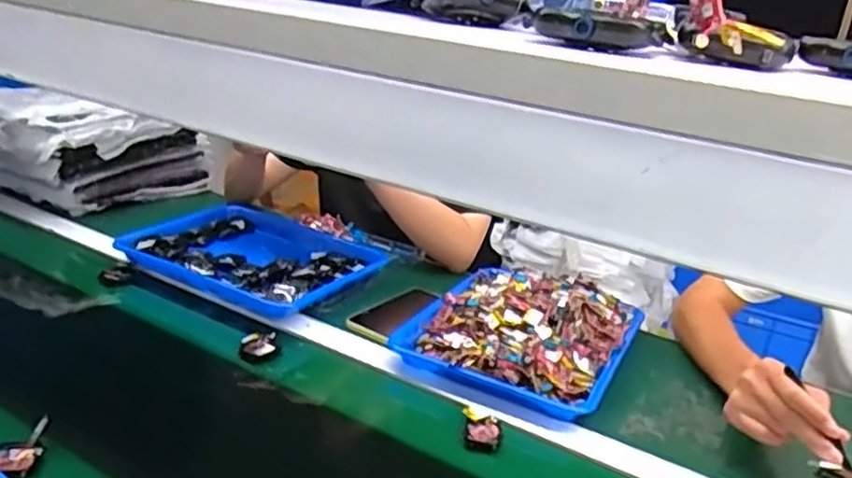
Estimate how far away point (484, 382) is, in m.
0.865
